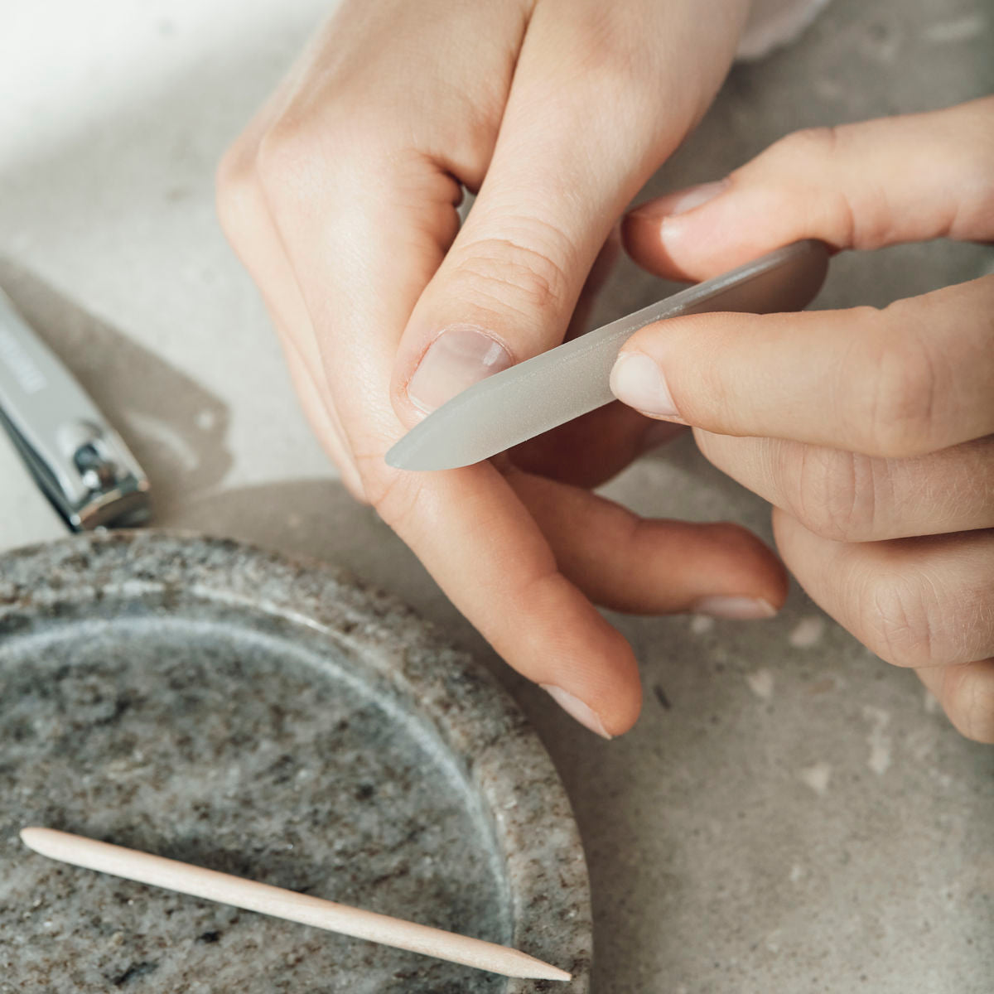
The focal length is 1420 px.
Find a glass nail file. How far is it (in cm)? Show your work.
Position in the image: (592, 364)
Endpoints: (389, 463), (825, 248)
Span in the image = √((825 - 389)² + (463 - 248)²) = 486 px
True span ≈ 6.6 cm
Distance from the camera = focal length × true span / span in the image = 1420 × 6.6 / 486 = 19.3 cm
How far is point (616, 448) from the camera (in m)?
0.268
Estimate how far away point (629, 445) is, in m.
0.270
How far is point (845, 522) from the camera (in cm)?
21.0
